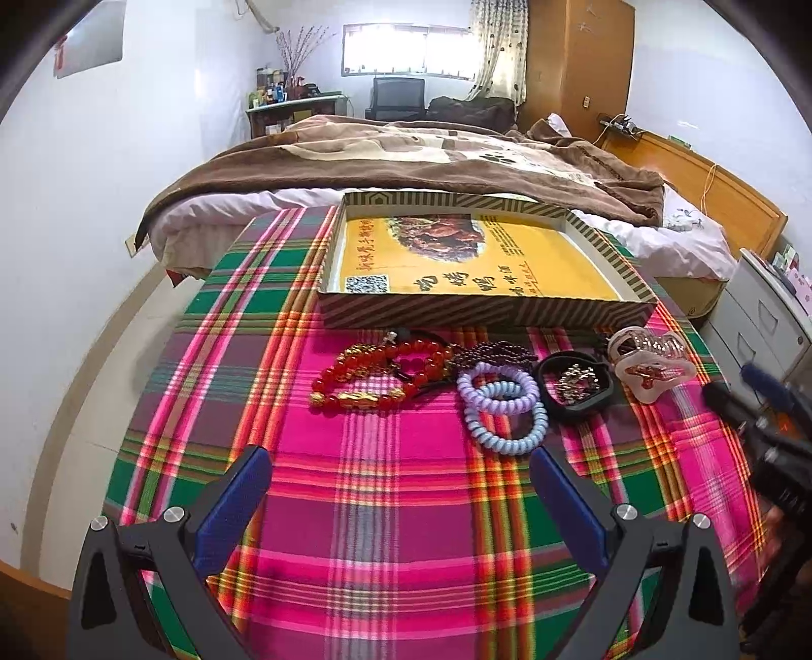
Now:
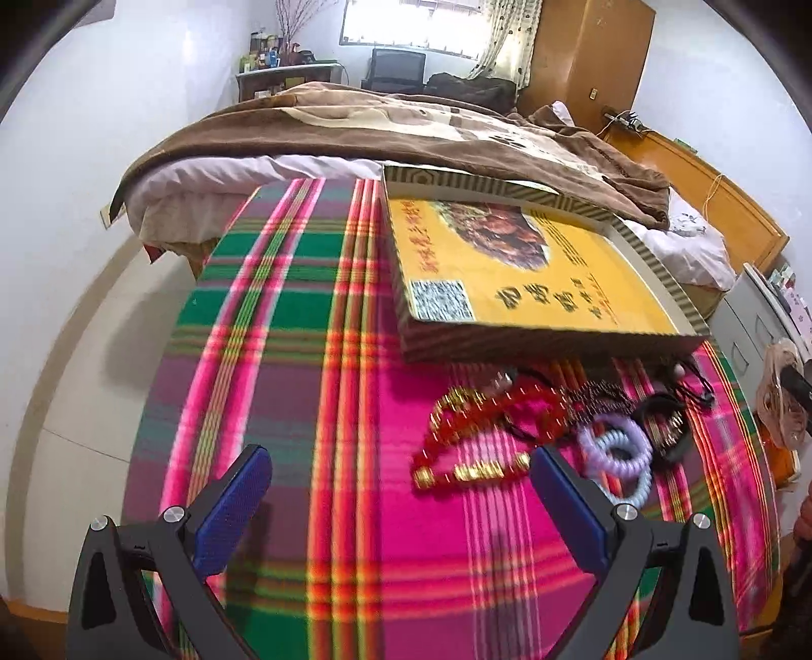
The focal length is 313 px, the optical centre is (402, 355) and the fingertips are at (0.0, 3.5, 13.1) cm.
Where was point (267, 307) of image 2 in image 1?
[244, 300]
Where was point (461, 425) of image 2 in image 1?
[353, 368]
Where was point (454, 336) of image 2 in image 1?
[356, 305]
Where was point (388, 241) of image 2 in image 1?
[331, 250]
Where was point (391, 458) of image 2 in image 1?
[301, 388]
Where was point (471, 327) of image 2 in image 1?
[365, 296]
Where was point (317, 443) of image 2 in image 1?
[256, 379]
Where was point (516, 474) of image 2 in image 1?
[390, 402]
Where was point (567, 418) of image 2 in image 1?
[446, 364]
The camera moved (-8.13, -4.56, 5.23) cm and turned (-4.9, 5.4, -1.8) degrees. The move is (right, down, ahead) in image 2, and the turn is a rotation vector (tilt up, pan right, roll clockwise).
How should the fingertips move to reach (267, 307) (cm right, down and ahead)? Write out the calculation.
In image 1: (244, 300)
Lens distortion: too large to triangulate
Depth by eye ~ 18.7 cm
Right of the camera ~ -8.7 cm
Down from the camera ~ -3.1 cm
Offset = (right, down, depth) - fingertips = (-8.7, -3.1, 18.7) - (0.0, 3.5, 13.1) = (-8.7, -6.6, 5.6) cm
Between the fingers? no
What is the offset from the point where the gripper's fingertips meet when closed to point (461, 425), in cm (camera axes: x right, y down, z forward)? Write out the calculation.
In image 1: (353, 368)
Lens distortion: small
With the camera's turn undone = (353, 368) rotated by (4.9, -5.4, 1.8) degrees = (322, 339)
Parallax in x = 322 - 461 = -139 px
Pixels from centre = 322 - 402 = -80 px
Depth = (focal length * move right - pixels from centre * move ahead) / parallax = (313 * (-8.13) - (-80) * 5.23) / (-139) = (-2544.69 - (-418.4)) / (-139) = -2126.29 / (-139) = 15.3 cm
Right of the camera ~ 3.0 cm
Down from the camera ~ 3.6 cm
Offset = (right, down, depth) - fingertips = (3.0, 3.6, 15.3) - (0.0, 3.5, 13.1) = (3.0, 0.1, 2.2) cm
Between the fingers? no
